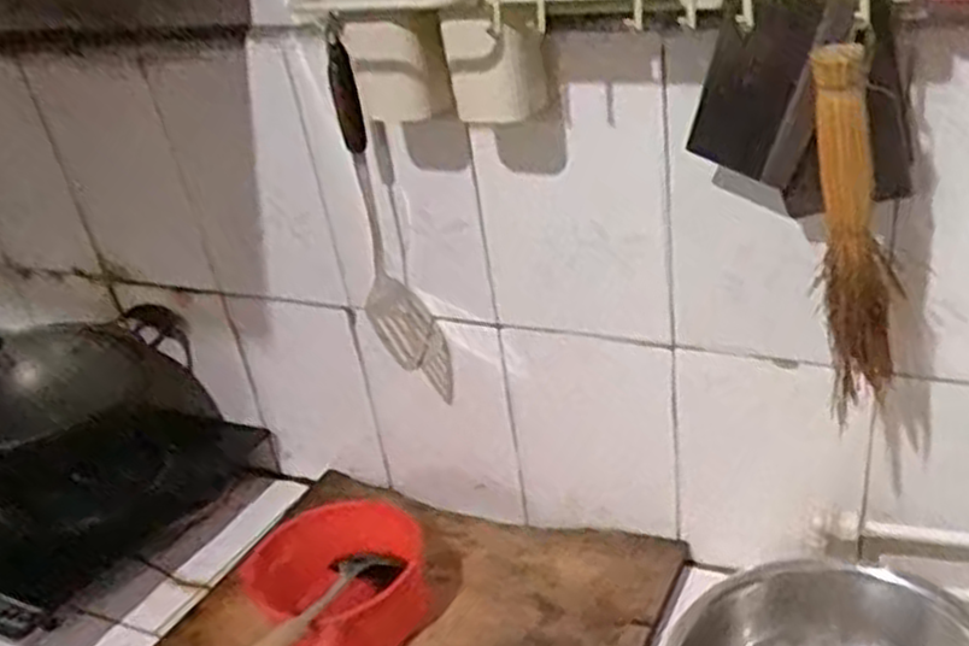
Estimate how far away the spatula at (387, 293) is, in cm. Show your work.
Endpoints: (324, 29), (429, 348)
True size ≈ 36.2 cm
Apparent size = sqrt((429 - 324)^2 + (348 - 29)^2) = 336 px
Focal length ≈ 940 px
Distance = focal length * true size / apparent size = 940 * 36.2 / 336 = 101.3 cm
